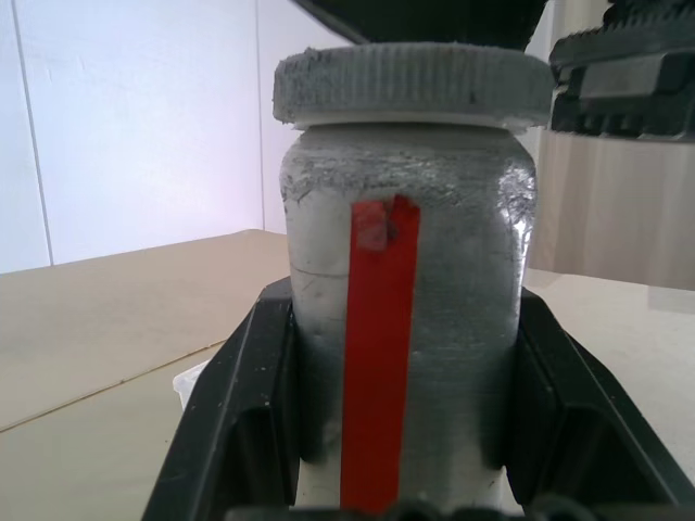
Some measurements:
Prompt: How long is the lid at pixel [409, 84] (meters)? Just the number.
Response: 0.04

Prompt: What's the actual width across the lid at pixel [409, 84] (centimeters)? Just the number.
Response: 1

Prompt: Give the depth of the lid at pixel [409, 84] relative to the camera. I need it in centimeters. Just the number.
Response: 6

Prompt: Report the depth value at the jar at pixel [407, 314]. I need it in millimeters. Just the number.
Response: 62

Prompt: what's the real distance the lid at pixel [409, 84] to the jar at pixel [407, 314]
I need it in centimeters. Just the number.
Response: 3

